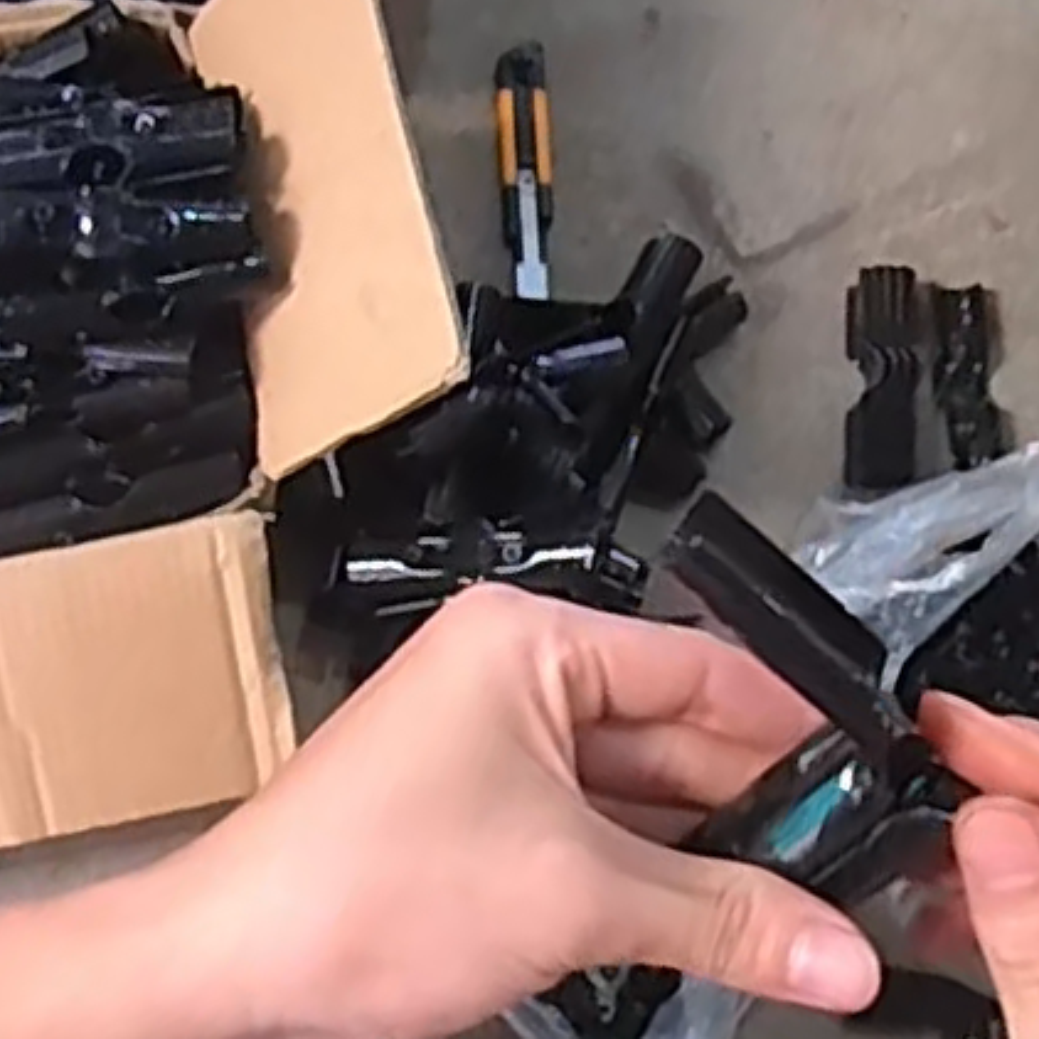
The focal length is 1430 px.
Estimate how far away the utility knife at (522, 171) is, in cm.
90.1
